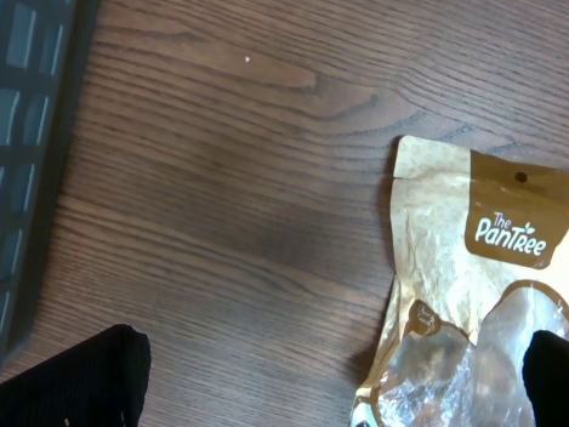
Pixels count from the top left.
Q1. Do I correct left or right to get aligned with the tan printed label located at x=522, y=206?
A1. right

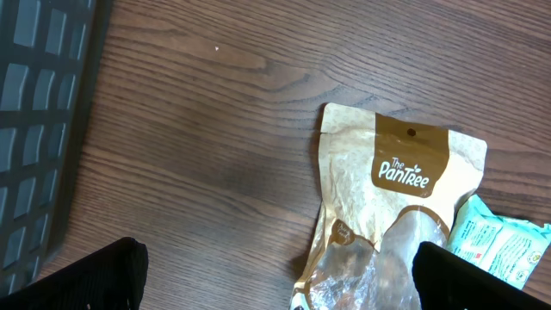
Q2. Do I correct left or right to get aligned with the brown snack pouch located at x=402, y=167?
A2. right

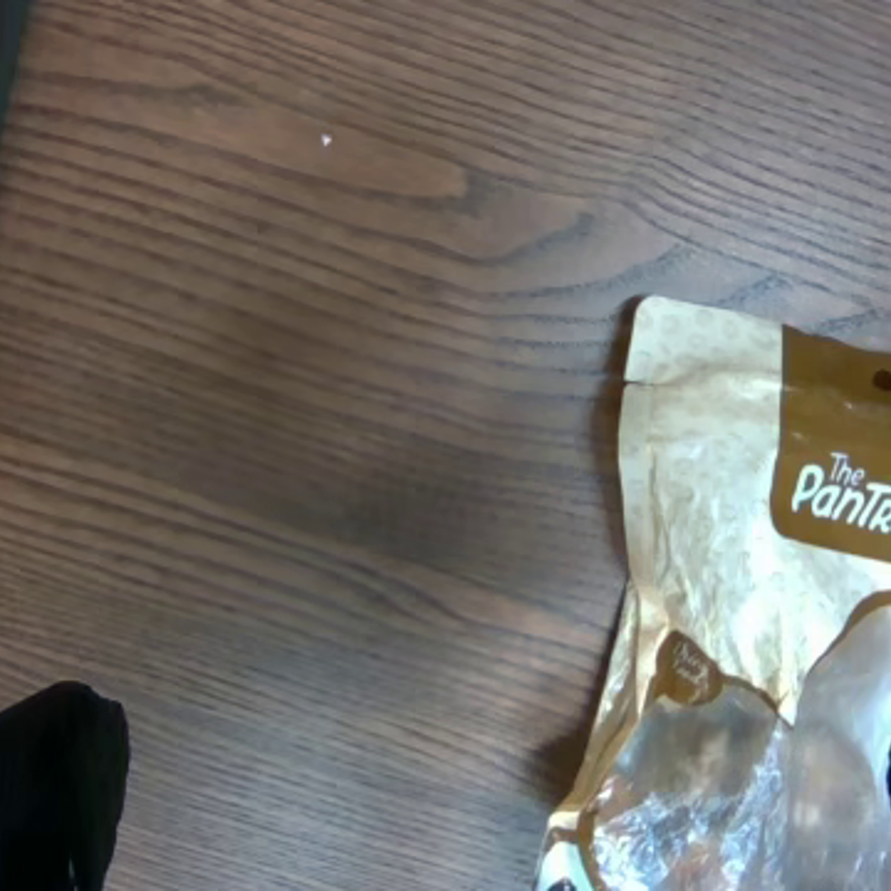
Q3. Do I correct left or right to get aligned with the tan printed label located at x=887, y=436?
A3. right

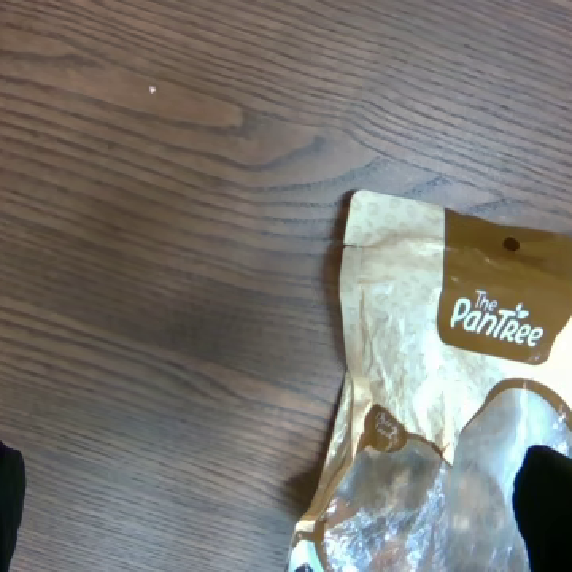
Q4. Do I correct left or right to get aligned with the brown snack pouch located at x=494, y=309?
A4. right

